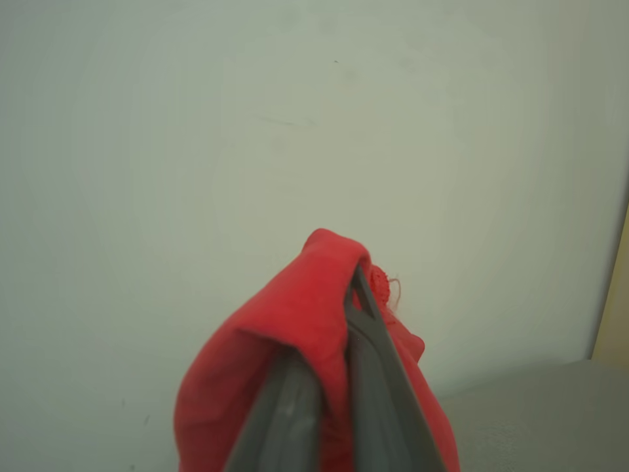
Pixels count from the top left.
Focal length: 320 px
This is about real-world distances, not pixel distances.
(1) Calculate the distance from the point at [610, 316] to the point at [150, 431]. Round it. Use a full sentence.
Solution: Between the point at [610, 316] and the point at [150, 431], the distance is 111 centimeters.
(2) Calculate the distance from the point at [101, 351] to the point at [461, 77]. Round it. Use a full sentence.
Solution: Between the point at [101, 351] and the point at [461, 77], the distance is 73 centimeters.
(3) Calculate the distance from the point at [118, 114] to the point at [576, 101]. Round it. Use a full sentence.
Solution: Between the point at [118, 114] and the point at [576, 101], the distance is 86 centimeters.
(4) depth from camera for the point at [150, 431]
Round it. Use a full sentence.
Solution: Relative to the camera, the point at [150, 431] sits at a depth of 52 centimeters.
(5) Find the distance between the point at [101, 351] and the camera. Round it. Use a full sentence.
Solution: The point at [101, 351] lies at roughly 49 centimeters from the camera.
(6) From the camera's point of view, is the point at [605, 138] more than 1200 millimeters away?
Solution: Nope
